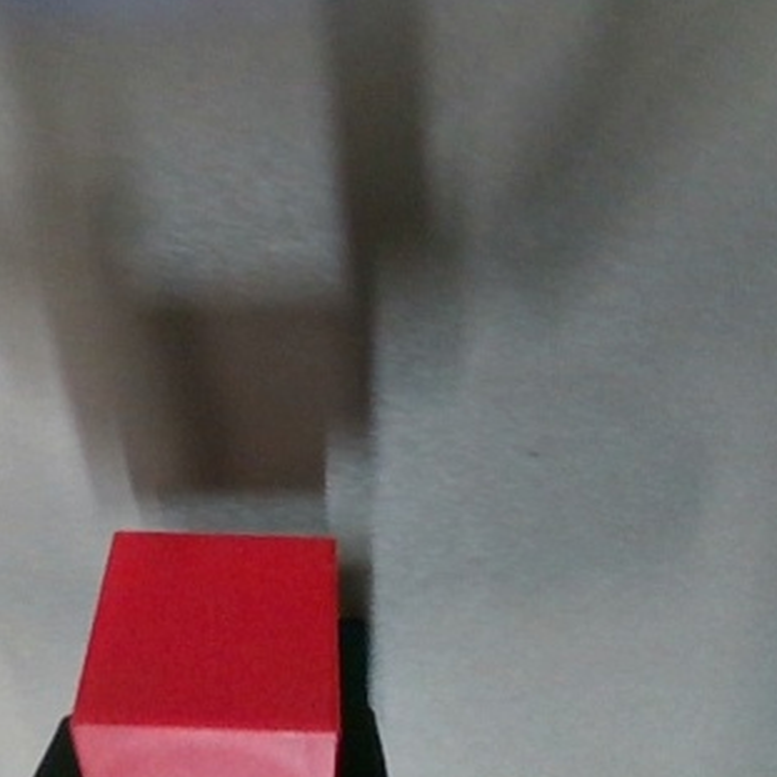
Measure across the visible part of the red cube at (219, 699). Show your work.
True size ≈ 3.5 cm
Edges: (76, 699), (338, 699)
Size in the image = 338 − 76 = 262 px
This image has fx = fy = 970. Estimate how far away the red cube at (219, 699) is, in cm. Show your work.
Depth = focal length × true size ÷ size in the image = 970 × 3.5 ÷ 262 = 13.0 cm
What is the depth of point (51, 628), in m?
0.205
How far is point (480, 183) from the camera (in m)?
0.142
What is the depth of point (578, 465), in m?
0.176
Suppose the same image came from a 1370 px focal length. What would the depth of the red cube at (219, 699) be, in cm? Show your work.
Depth = focal length × true size ÷ size in the image = 1370 × 3.5 ÷ 262 = 18.3 cm
